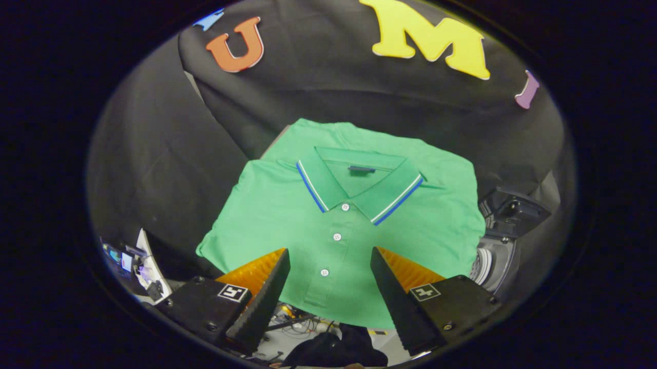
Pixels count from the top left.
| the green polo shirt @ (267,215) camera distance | 0.198 metres. |
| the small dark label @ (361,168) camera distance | 0.204 metres. |
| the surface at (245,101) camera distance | 0.555 metres. |
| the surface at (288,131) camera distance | 0.290 metres. |
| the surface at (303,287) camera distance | 0.144 metres. |
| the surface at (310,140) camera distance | 0.262 metres. |
